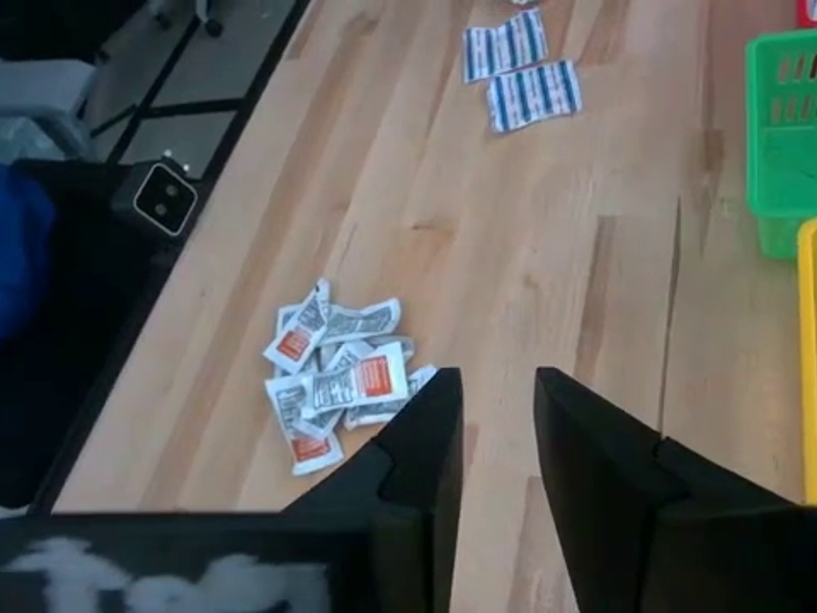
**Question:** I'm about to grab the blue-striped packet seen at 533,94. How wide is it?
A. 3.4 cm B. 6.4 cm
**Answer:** B

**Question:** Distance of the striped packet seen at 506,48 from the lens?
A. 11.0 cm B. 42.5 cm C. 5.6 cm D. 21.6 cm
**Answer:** B

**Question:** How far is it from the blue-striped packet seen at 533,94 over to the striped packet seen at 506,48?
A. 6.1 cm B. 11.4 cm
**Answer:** A

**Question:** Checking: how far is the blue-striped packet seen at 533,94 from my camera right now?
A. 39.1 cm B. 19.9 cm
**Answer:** A

